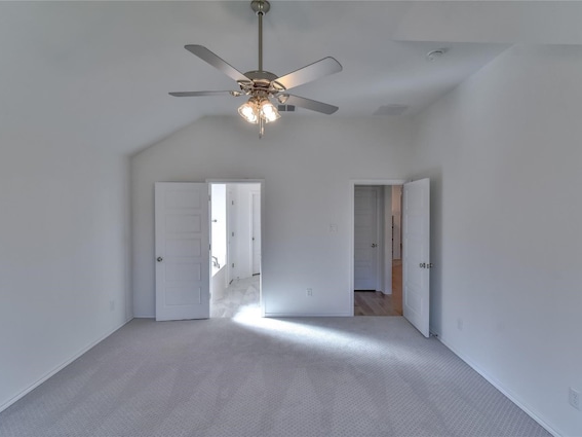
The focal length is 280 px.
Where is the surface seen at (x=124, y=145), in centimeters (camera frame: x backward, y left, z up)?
(-353, 213, 93)

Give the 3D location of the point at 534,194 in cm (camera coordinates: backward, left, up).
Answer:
(-206, -181, 18)

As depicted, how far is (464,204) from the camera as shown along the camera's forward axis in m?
2.86

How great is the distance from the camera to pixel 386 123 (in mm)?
4017

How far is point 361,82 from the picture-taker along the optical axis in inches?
113

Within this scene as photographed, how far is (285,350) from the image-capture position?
10.0ft

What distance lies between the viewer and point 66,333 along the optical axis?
9.05ft

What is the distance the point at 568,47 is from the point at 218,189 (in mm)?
5087

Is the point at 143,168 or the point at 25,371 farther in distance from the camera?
the point at 143,168

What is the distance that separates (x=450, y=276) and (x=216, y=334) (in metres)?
2.85

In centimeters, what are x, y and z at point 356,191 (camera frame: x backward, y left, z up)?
(-536, -127, 52)

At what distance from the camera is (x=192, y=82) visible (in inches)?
108

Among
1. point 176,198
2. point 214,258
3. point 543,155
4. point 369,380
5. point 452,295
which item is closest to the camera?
point 543,155

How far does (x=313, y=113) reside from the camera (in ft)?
12.7

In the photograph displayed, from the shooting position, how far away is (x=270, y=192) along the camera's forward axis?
398 cm

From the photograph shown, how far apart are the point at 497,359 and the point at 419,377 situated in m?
0.67

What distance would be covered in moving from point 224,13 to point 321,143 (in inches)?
91.9

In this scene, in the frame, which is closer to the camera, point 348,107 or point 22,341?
point 22,341

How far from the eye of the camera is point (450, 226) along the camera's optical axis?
3105 mm

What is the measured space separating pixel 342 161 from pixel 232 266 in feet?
11.4

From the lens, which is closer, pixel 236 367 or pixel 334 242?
pixel 236 367

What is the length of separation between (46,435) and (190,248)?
90.9 inches

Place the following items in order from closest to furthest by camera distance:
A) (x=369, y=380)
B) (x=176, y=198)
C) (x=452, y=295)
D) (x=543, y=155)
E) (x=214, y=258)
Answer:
(x=543, y=155) → (x=369, y=380) → (x=452, y=295) → (x=176, y=198) → (x=214, y=258)
